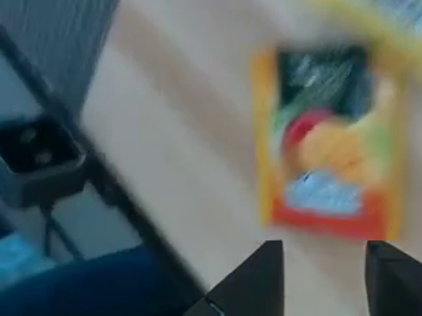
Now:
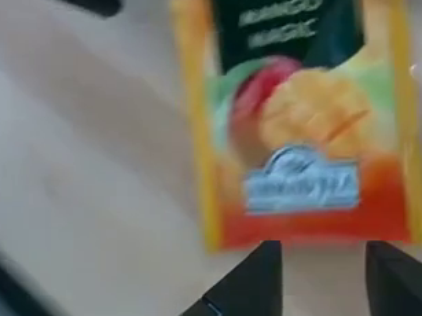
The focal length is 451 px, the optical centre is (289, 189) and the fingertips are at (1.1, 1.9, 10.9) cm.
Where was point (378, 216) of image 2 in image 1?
[369, 224]
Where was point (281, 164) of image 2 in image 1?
[312, 178]
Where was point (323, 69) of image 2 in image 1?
[346, 120]
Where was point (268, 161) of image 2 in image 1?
[304, 175]
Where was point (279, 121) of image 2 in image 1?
[314, 150]
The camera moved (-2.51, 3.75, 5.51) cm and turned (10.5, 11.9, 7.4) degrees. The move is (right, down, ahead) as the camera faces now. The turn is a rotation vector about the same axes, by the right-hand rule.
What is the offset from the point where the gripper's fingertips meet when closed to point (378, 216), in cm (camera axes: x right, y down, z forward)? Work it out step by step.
In image 1: (369, 224)
Lens distortion: small
With the camera's turn undone = (369, 224) rotated by (-10.5, -11.9, -7.4) degrees = (285, 303)
Disparity in x = 285 - 378 = -93 px
Pixels from centre = 285 - 289 = -4 px
Depth = (focal length * move right - pixels from centre * move ahead) / disparity = (451 * (-2.51) - (-4) * 5.51) / (-93) = (-1132.01 - (-22.04)) / (-93) = -1109.97 / (-93) = 11.9 cm
Right of the camera = (x - centre x) * depth / focal length = (378 - 289) * 11.9 / 451 = 2.3 cm
Down from the camera = (y - centre y) * depth / focal length = (216 - 189) * 11.9 / 451 = 0.7 cm
From the fingertips = (right, down, depth) - fingertips = (2.3, 0.7, 11.9) - (1.1, 1.9, 10.9) = (1.2, -1.2, 1.0) cm
Would closing now pinch that exact spot? maybe
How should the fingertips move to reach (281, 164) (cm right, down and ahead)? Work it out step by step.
In image 1: (312, 178)
Lens distortion: small
With the camera's turn undone = (312, 178) rotated by (-10.5, -11.9, -7.4) degrees = (221, 265)
Disparity in y = 265 - 164 = 101 px
Pixels from centre = 265 - 189 = 76 px
Depth = (focal length * move down - pixels from centre * move ahead) / disparity = (451 * 3.75 - 76 * 5.51) / 101 = (1691.25 - 418.76) / 101 = 1272.49 / 101 = 12.6 cm
Right of the camera = (x - centre x) * depth / focal length = (281 - 289) * 12.6 / 451 = -0.2 cm
Down from the camera = (y - centre y) * depth / focal length = (164 - 189) * 12.6 / 451 = -0.7 cm
From the fingertips = (right, down, depth) - fingertips = (-0.2, -0.7, 12.6) - (1.1, 1.9, 10.9) = (-1.3, -2.6, 1.7) cm
Would closing now pinch that exact spot? no
